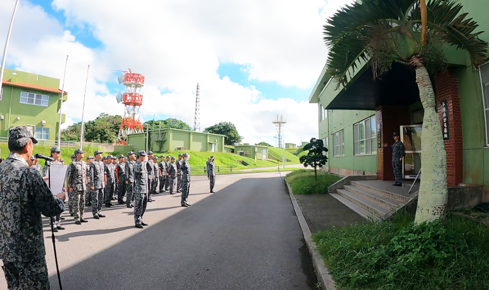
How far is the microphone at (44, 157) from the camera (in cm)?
510.5
